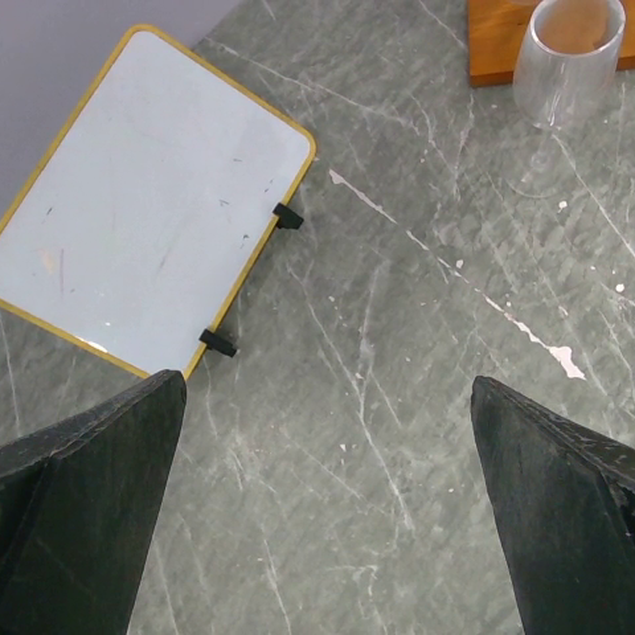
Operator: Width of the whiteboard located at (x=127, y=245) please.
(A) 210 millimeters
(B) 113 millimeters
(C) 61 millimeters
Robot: (A)
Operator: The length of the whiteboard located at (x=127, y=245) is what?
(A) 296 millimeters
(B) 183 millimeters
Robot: (A)
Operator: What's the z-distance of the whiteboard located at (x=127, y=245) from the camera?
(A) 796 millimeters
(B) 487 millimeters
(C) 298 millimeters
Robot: (B)
